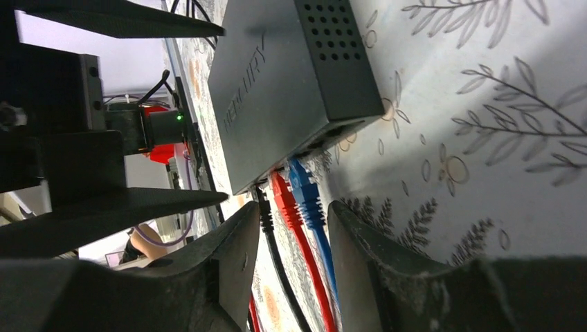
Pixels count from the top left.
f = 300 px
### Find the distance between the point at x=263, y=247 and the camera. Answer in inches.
10.9 in or so.

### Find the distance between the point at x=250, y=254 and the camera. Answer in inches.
4.6 in, roughly.

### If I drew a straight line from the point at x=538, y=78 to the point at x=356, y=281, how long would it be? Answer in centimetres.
It's about 6.6 cm.

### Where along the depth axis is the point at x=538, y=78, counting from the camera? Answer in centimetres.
Estimated at 6.6 cm.

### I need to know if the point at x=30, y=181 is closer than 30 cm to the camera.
Yes.

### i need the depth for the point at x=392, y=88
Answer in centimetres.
The depth is 10.5 cm.

